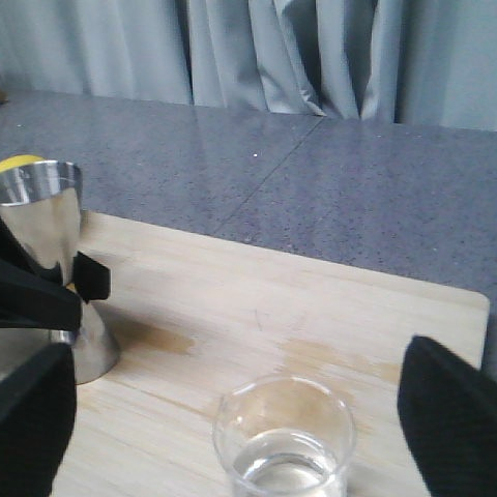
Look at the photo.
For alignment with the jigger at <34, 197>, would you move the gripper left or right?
left

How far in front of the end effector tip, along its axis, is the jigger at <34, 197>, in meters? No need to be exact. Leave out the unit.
0.14

